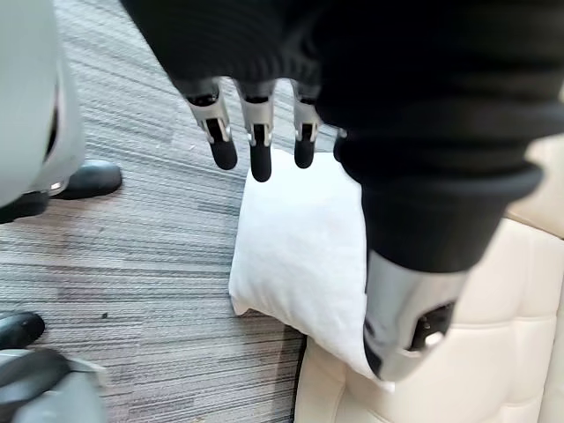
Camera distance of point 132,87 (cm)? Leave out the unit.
52.1
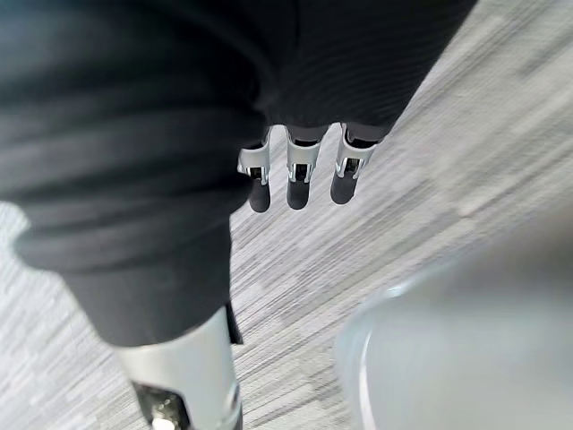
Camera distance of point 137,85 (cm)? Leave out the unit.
4.3
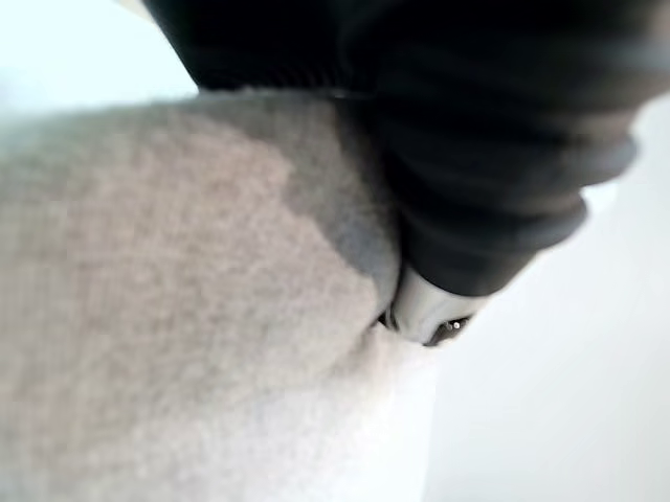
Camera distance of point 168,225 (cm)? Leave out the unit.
6.1
